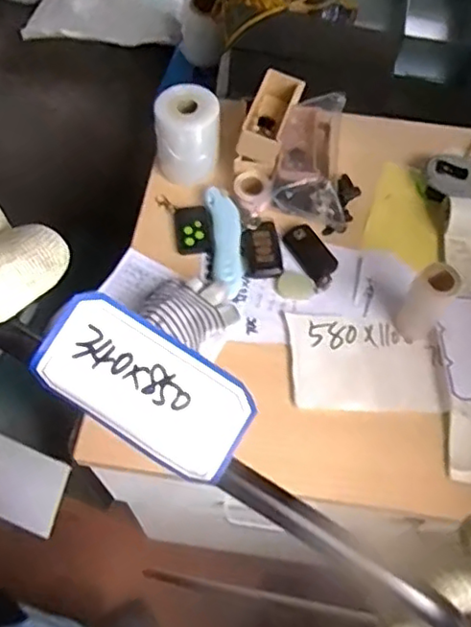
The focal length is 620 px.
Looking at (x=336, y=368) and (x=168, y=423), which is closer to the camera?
(x=168, y=423)

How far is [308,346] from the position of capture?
65.8 centimetres

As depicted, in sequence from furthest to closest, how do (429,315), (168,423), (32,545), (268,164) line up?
(32,545) > (268,164) > (429,315) > (168,423)

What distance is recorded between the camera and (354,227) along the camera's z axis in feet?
2.384

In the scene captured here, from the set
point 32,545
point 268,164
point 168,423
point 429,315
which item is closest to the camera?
point 168,423

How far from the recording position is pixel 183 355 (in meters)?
0.194

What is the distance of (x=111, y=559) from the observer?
3.993 ft

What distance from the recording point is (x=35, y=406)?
0.933 m

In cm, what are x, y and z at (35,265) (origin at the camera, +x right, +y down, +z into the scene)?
(-5.5, -1.4, 16.9)

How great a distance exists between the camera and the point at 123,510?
126.2 centimetres

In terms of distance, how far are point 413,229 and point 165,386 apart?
60.6cm

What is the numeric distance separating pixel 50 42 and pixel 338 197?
126.7cm

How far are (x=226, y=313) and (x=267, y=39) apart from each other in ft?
2.882

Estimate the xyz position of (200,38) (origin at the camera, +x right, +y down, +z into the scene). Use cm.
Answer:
(-9.0, -69.3, 148.9)

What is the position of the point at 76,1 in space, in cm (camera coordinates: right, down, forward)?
(-43.7, -85.7, 160.6)

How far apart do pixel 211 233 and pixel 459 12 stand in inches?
48.89

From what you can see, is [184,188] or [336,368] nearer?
[336,368]

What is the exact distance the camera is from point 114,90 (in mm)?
1684

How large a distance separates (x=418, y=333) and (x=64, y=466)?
552 mm

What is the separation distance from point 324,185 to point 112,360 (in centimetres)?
54.7

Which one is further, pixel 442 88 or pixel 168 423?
pixel 442 88

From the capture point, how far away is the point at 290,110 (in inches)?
28.65

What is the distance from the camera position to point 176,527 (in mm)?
1202
